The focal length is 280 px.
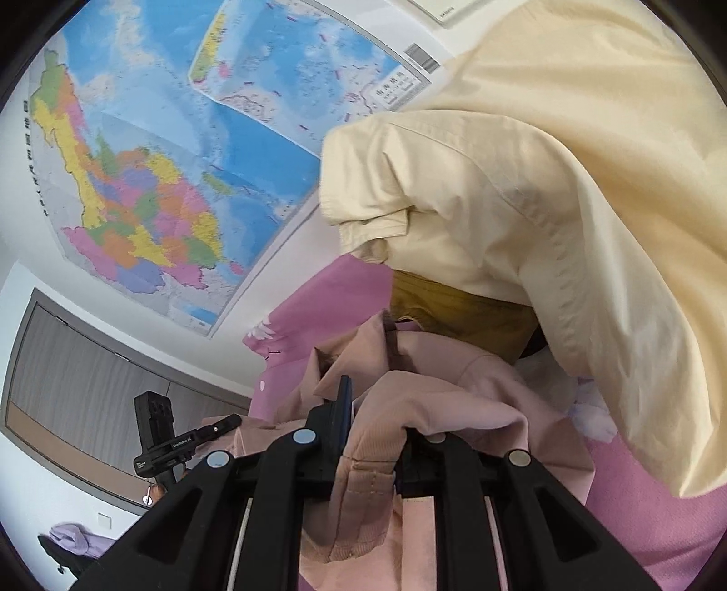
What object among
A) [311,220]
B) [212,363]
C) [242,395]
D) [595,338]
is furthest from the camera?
[242,395]

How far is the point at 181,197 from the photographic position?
29.8cm

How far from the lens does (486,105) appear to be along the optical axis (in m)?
0.109

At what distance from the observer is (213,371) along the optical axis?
4.387ft

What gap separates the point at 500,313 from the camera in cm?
15.3

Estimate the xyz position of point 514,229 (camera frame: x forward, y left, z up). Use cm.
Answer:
(9.7, -5.9, 3.3)

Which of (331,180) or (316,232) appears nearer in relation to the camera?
(331,180)

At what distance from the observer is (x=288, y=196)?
0.966 ft

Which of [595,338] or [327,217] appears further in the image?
[327,217]

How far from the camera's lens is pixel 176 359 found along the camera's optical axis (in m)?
1.276

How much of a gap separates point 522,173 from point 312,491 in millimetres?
127

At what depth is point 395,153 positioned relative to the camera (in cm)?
14.0

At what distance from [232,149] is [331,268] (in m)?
0.211

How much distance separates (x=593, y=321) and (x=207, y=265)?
1.721ft

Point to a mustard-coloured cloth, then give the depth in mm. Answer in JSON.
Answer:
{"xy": [459, 309], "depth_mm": 179}

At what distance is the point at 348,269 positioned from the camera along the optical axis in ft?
1.241

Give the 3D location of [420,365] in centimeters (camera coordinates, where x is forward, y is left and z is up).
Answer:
(18.8, -3.7, -3.6)

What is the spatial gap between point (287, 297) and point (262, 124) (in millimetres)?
329

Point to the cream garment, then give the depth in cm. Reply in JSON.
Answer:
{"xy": [545, 182], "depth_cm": 7.5}
